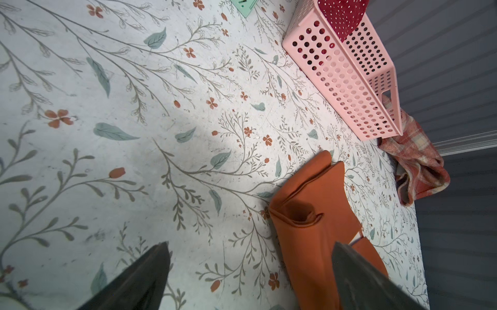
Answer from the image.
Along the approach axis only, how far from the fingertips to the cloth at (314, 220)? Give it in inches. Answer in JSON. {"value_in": 3.3}
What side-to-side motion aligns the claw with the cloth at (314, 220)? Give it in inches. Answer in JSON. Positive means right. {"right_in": 3.0}
